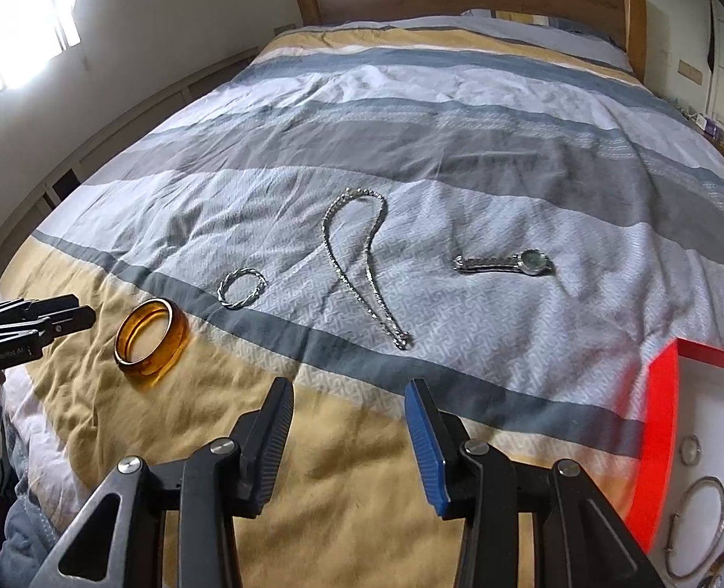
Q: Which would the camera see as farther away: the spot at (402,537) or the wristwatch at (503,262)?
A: The wristwatch at (503,262).
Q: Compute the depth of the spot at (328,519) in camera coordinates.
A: ~5.4 inches.
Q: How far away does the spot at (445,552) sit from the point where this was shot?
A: ~4.6 inches.
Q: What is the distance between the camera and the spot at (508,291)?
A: ~8.0 inches.
